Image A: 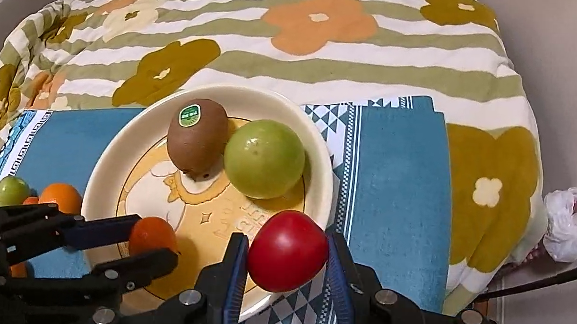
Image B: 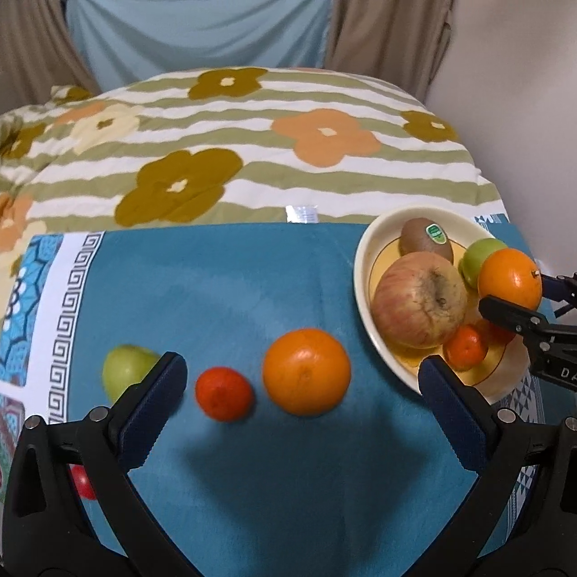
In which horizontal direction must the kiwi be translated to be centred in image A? right
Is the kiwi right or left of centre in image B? right
